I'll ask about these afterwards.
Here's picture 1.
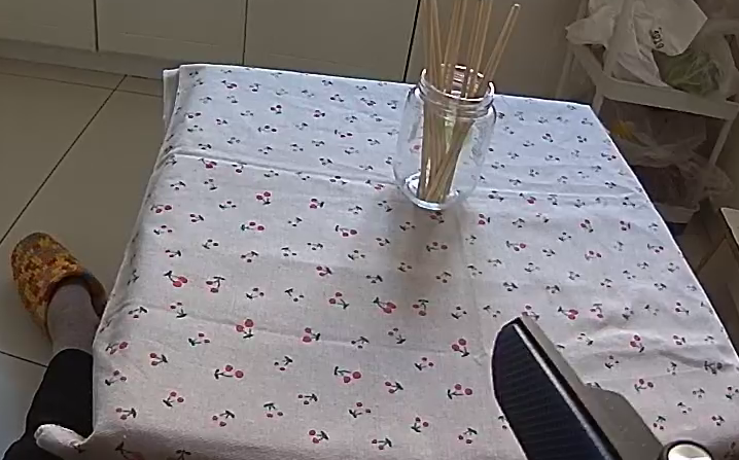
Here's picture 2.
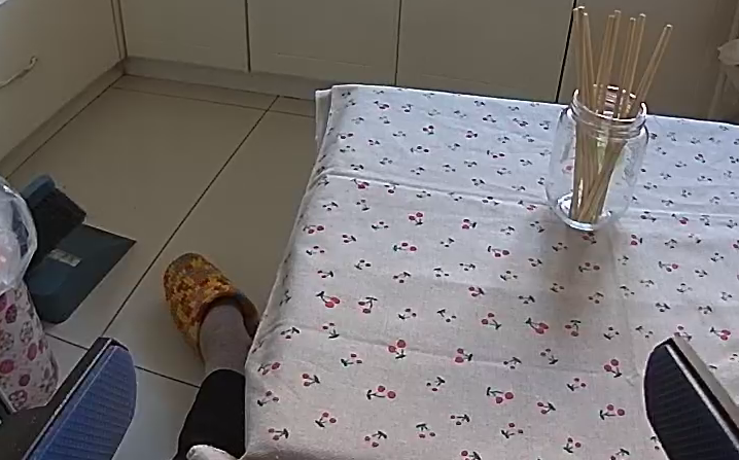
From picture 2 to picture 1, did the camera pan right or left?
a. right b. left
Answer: a
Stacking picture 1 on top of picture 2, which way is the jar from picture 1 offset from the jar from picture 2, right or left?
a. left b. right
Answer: a
